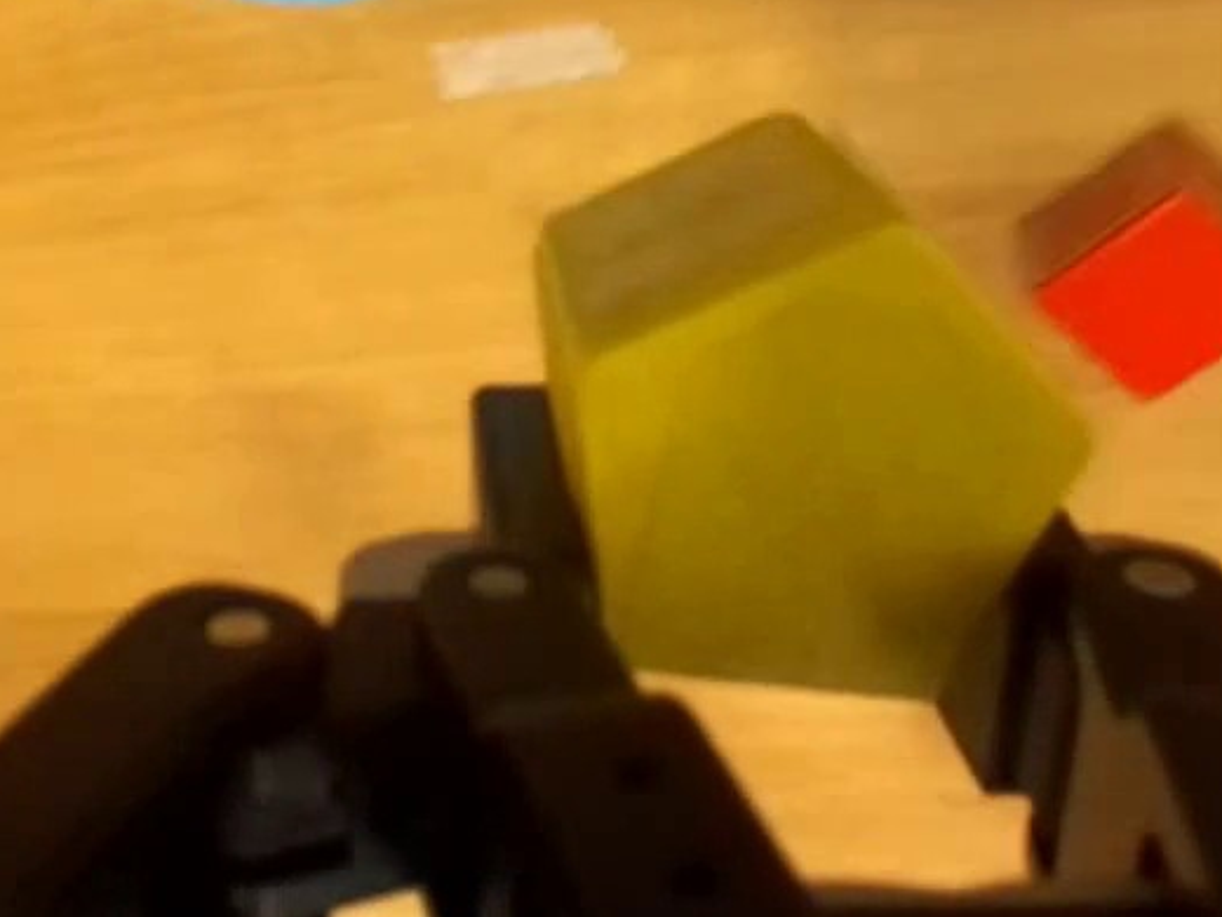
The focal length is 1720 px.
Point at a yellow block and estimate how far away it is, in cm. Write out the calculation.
Position in the image: (821, 436)
Edge pixels: (588, 528), (1007, 329)
Apparent size = sqrt((1007 - 588)^2 + (528 - 329)^2) = 464 px
Physical size: about 3.6 cm
Depth = focal length * physical size / apparent size = 1720 * 3.6 / 464 = 13.3 cm
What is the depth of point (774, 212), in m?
0.14
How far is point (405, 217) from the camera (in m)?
0.41
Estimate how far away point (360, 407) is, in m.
0.44
